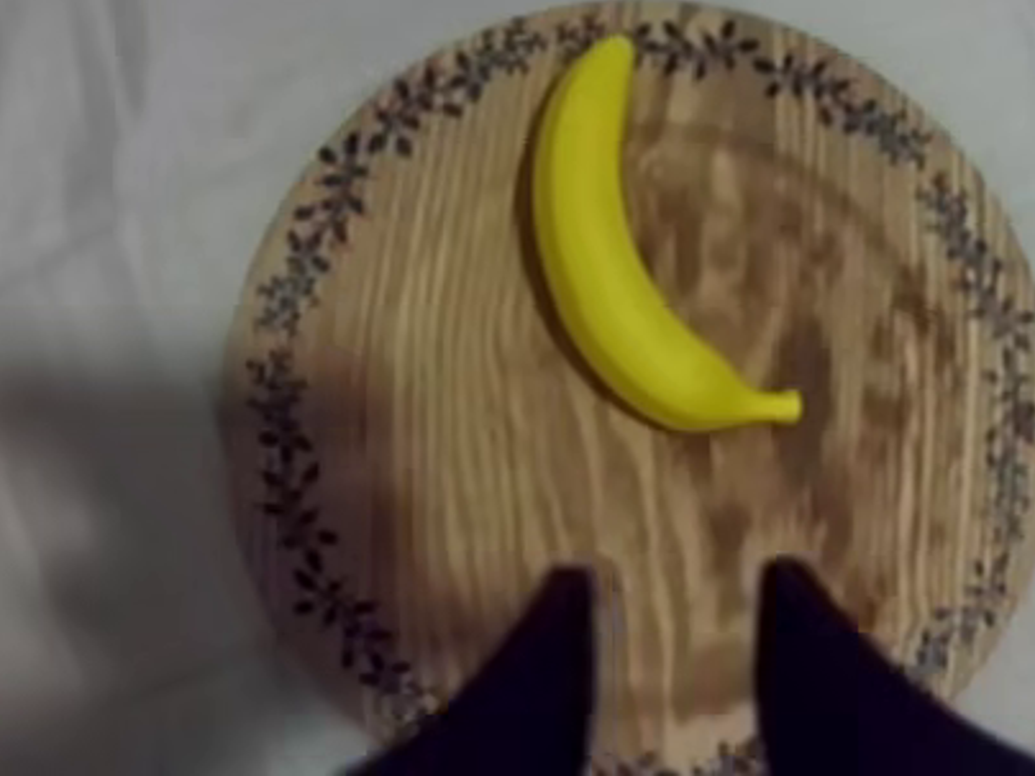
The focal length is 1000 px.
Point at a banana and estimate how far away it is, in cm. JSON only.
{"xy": [613, 262], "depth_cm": 36.8}
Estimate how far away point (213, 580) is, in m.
0.36
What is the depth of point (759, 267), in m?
0.41
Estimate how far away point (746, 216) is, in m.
0.41
